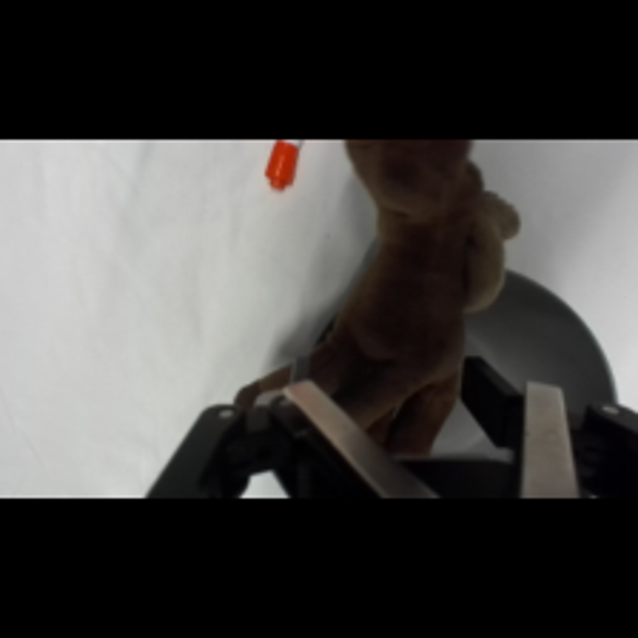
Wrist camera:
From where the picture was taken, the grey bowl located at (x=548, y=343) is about 0.232 metres away.
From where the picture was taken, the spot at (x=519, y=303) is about 0.226 metres away.
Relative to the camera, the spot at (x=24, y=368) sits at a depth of 0.271 metres.
